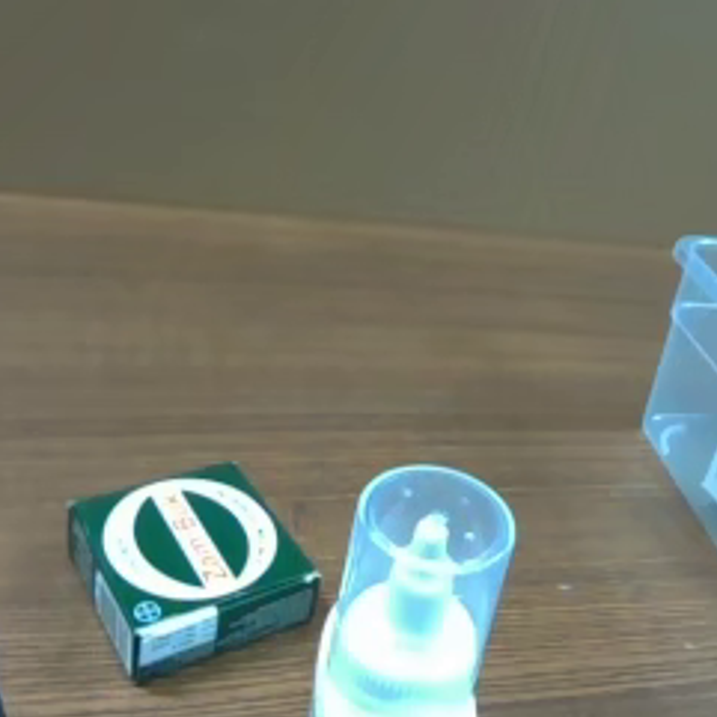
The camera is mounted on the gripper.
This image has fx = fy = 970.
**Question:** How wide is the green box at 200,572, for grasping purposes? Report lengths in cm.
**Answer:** About 6.4 cm, judging by the image.

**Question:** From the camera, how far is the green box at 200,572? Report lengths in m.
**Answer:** Close to 0.310 m.

